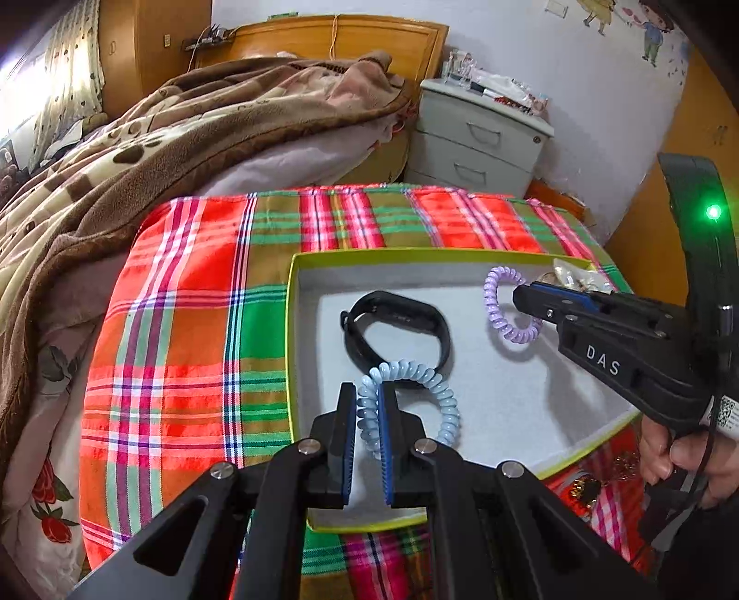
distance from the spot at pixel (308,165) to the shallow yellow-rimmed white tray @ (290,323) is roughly 38.5 centimetres
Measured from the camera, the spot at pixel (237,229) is 21.1 centimetres away.
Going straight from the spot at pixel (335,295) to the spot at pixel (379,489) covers 12.3 centimetres.
